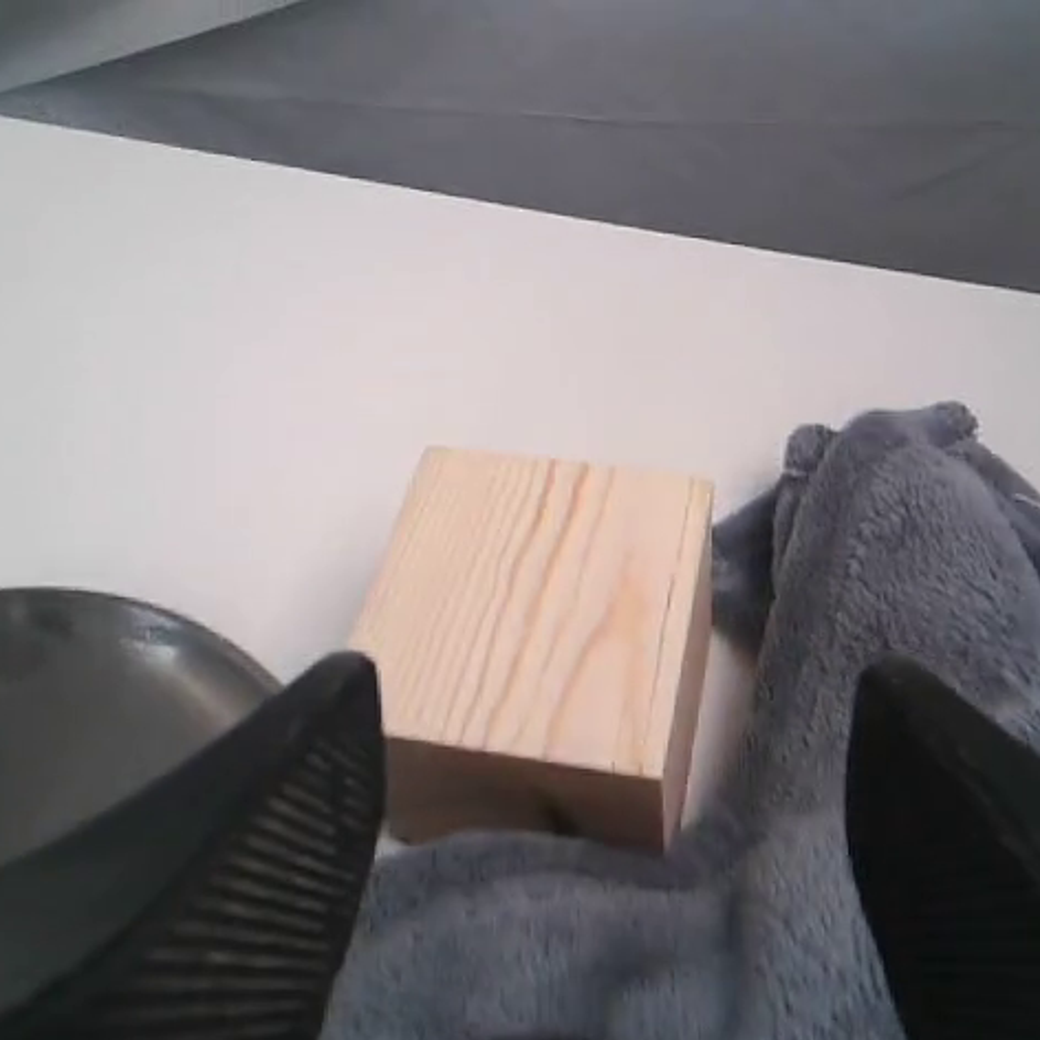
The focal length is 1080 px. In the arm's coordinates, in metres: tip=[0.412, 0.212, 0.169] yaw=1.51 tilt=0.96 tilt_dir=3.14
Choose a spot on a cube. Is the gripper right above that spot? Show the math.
Cube: pixel (543, 631)
Where the gripper would land: (642, 990)
Error right in the image: about -0.021 m
Error up in the image: about 0.071 m
Image right, in the arm's axes = (cos(yaw), sin(yaw)) = (cos(1.51), sin(1.51)) = (0.061, 0.998)
Image up, in the arm's axes = (-sin(yaw), cos(yaw)) = (-0.998, 0.061)
Move = error right * image right + error up * image up = -0.021 * (0.061, 0.998) + 0.071 * (-0.998, 0.061) = (-0.072, -0.017) m
Target = tip + move = (0.412, 0.212) + (-0.072, -0.017) = (0.340, 0.195) m
Length of the move = sqrt((-0.072)^2 + (-0.017)^2) = 0.074 m
Lined up (within 0.02 m)? 0.074 >= 0.02, so no
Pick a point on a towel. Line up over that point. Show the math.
Towel: pixel (917, 578)
Where the gripper would land: (642, 990)
Error right in the image: about 0.072 m
Error up in the image: about 0.100 m
Image right, in the arm's axes = (cos(yaw), sin(yaw)) = (cos(1.51), sin(1.51)) = (0.061, 0.998)
Image up, in the arm's axes = (-sin(yaw), cos(yaw)) = (-0.998, 0.061)
Move = error right * image right + error up * image up = 0.072 * (0.061, 0.998) + 0.100 * (-0.998, 0.061) = (-0.095, 0.078) m
Target = tip + move = (0.412, 0.212) + (-0.095, 0.078) = (0.317, 0.290) m
Length of the move = sqrt((-0.095)^2 + 0.078^2) = 0.123 m
Lined up before the move (within 0.02 m)? 0.123 >= 0.02, so no
